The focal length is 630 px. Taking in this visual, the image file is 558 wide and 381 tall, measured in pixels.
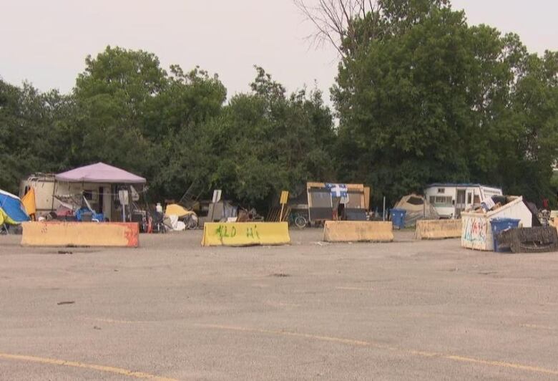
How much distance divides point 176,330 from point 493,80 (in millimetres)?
44580

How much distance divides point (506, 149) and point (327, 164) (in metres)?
18.7

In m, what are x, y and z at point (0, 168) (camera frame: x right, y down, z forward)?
(-14.72, -1.15, 33.03)

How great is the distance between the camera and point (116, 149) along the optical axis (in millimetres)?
38219

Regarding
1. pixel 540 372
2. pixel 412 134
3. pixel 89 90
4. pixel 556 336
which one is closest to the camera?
pixel 540 372

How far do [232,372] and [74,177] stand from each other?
1050 inches

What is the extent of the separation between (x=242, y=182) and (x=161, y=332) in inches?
1187

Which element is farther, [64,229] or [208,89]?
[208,89]

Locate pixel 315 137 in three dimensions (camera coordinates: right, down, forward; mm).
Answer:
(2533, -3687, 43844)

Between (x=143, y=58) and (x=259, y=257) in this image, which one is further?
(x=143, y=58)

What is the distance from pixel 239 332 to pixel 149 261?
10.1 m

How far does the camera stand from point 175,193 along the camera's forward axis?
135ft

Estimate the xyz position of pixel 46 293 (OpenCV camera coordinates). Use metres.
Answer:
(-4.47, 1.98, 11.99)

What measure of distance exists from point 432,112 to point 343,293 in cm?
3133

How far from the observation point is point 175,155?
4150 centimetres

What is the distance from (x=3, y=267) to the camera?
16.0 m

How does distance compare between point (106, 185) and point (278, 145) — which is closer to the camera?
point (106, 185)

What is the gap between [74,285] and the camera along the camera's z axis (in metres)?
13.2

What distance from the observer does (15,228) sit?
93.2ft

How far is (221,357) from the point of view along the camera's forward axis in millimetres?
7059

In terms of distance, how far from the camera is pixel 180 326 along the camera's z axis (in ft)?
29.1

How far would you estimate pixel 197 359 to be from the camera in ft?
22.7

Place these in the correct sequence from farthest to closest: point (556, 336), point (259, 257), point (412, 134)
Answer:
point (412, 134) > point (259, 257) > point (556, 336)
